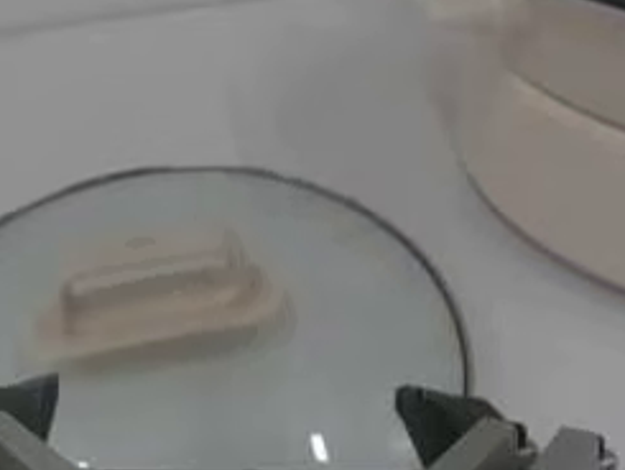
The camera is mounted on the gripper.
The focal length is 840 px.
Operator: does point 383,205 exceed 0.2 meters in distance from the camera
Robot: yes
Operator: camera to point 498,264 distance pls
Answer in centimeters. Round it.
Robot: 44 centimeters
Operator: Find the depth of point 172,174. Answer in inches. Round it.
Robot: 19 inches
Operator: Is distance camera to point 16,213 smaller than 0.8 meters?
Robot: yes
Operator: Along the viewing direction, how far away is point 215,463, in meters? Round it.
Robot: 0.34 meters
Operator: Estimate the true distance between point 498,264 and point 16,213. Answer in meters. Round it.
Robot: 0.26 meters
